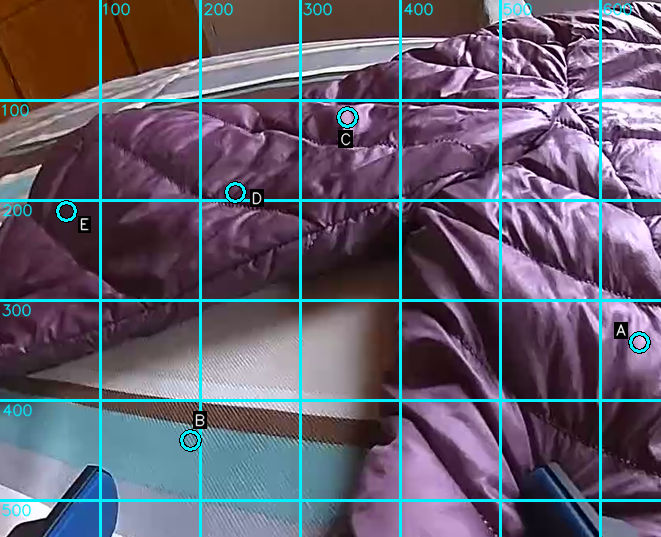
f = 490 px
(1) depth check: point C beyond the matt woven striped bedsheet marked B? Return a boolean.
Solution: True
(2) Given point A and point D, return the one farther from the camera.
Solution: Point D
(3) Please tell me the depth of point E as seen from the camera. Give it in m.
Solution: 0.217 m
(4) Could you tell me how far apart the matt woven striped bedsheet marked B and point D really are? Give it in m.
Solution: 0.102 m
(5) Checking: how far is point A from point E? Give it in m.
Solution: 0.240 m
